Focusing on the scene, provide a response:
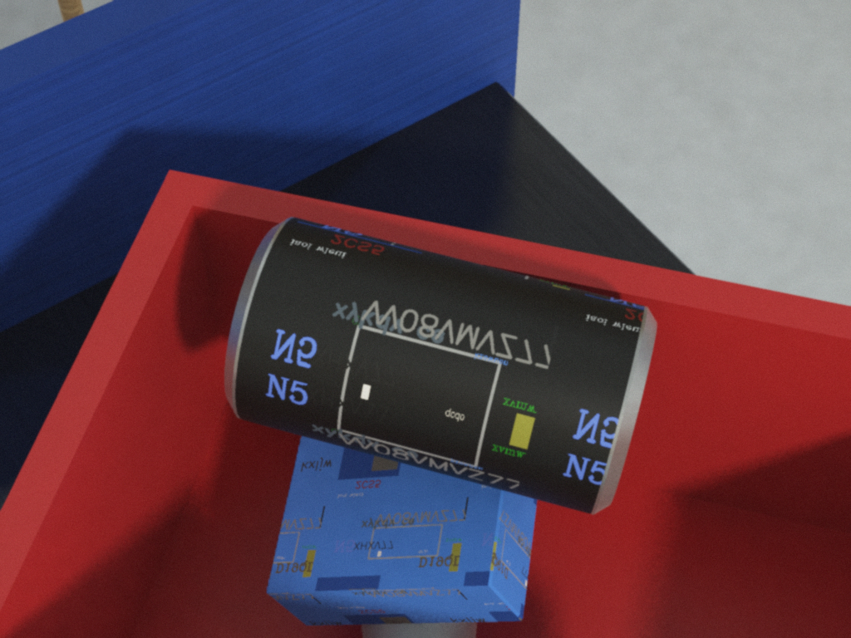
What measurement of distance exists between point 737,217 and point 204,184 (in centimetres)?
126.8

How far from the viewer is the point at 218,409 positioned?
0.571 metres

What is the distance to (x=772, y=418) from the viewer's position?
500mm

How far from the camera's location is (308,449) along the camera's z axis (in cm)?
50.4

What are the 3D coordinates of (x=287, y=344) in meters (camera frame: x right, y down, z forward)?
(-0.041, 0.007, 0.423)

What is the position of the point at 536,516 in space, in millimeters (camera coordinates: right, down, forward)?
(42, 75, 551)

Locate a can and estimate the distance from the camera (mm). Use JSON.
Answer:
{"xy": [439, 363], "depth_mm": 418}

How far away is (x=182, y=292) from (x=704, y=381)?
0.596ft

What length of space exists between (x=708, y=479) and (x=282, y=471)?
16.3 cm

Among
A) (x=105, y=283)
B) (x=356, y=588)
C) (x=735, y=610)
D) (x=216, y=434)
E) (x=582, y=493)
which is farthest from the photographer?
(x=105, y=283)

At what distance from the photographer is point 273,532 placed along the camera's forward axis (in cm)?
54.7

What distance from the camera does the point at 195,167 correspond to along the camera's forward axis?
0.608 meters

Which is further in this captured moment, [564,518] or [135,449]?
[564,518]

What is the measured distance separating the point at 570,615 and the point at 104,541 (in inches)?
6.71

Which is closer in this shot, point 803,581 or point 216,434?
point 803,581

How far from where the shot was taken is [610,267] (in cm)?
47.3

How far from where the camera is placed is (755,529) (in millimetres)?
547

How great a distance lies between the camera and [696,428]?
51.7 centimetres
